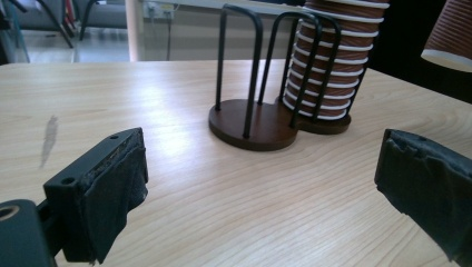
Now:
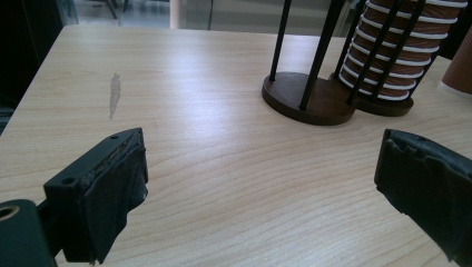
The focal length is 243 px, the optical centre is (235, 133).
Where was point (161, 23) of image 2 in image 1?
[122, 51]
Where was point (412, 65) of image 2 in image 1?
[342, 87]
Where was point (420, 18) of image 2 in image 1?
[340, 47]
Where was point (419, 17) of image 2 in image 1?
[339, 46]
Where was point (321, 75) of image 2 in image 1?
[266, 99]
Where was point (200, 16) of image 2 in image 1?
[159, 42]
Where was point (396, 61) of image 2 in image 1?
[328, 85]
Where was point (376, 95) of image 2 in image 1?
[316, 116]
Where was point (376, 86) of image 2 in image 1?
[315, 107]
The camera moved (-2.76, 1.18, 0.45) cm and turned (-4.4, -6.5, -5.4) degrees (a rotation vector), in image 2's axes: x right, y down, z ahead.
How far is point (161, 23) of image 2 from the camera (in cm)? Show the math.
Same point in image 1: (122, 51)
Lens distortion: small
Corrected for the turn = (122, 51) rotated by (4.4, 6.5, 5.4) degrees = (160, 25)
Shift in y = 25 - 23 = 2 px, too small to triangulate
Depth by eye ≈ 288.8 cm
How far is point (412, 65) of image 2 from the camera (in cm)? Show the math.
Same point in image 1: (342, 87)
Lens distortion: small
Corrected for the turn = (342, 87) rotated by (4.4, 6.5, 5.4) degrees = (384, 76)
Shift in x = 384 - 412 = -28 px
Pixels from centre = 384 - 235 = 149 px
Depth = (focal length · move right - pixels from centre · move ahead) / shift = (243 · (-2.76) - 149 · 0.45) / (-28) = (-670.68 - 67.05) / (-28) = -737.73 / (-28) = 26.3 cm
